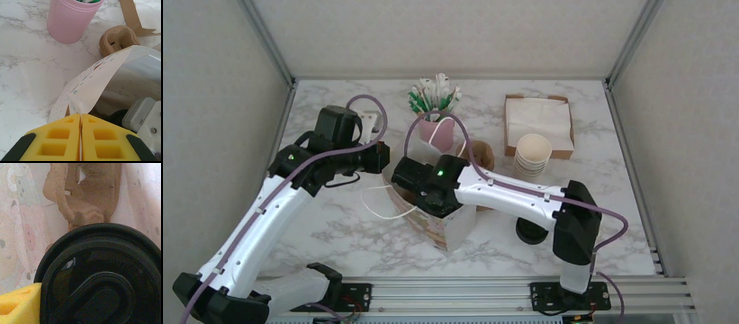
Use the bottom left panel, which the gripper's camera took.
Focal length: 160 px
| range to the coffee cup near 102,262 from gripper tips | 0.019 m |
